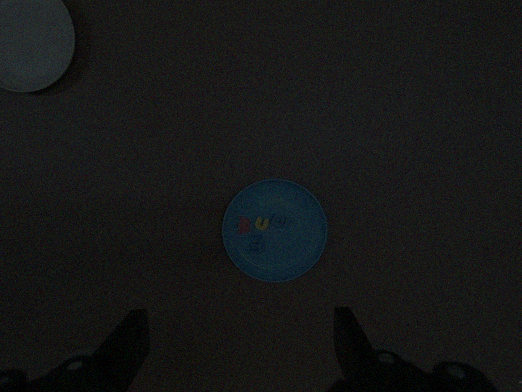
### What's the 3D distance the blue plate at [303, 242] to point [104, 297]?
41.8cm

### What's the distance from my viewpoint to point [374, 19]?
57.5cm

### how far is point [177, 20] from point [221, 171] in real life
28.9cm

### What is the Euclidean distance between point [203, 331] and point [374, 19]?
68.6cm

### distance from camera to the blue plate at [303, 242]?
61.2cm

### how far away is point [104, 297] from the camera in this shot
63.7cm

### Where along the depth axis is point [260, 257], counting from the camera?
61.7cm

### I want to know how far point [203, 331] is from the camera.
64.1cm

